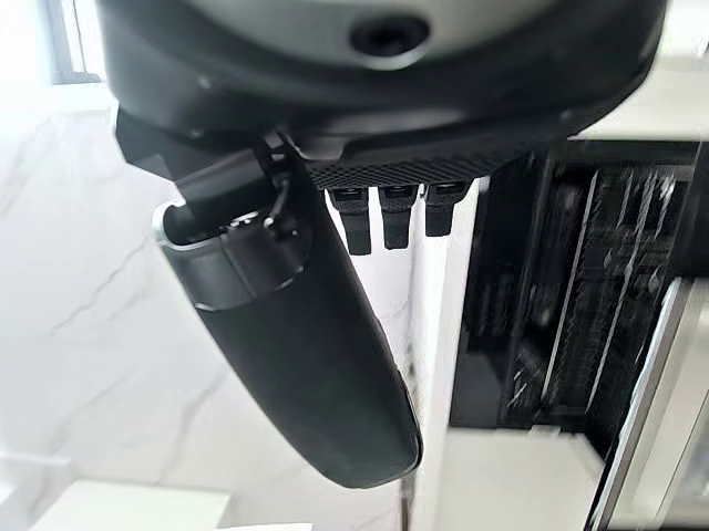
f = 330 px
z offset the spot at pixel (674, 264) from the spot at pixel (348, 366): 20.8 centimeters
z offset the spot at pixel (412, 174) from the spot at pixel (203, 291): 2.1 centimeters
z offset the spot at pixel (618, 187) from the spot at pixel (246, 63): 46.7 centimeters
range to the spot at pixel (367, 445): 9.0 centimeters
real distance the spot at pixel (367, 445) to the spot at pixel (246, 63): 8.9 centimeters
